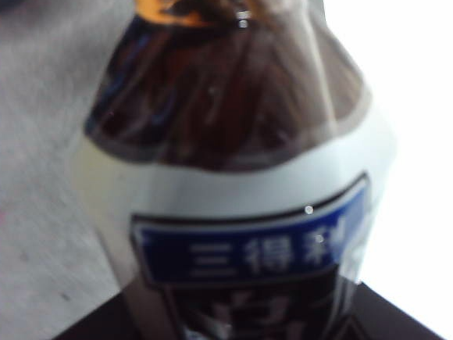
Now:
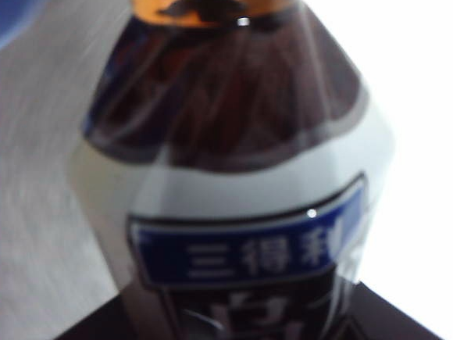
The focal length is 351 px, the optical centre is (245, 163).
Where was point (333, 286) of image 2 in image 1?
on the gripper
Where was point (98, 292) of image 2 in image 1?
hidden
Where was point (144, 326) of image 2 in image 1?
on the gripper
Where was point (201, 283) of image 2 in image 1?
on the gripper
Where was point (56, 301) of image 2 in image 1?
hidden
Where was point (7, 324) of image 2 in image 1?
hidden
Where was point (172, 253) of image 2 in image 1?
on the gripper
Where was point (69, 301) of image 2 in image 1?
hidden
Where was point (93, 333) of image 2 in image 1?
on the gripper
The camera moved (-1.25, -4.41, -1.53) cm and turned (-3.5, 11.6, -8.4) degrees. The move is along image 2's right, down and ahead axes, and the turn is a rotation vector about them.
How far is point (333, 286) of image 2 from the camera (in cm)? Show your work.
Match in image 1: it moves with the camera, so can't triangulate
Depth by eye ≈ 8.6 cm
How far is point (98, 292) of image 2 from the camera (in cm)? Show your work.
Match in image 1: hidden, so can't triangulate
Depth by eye ≈ 38.4 cm
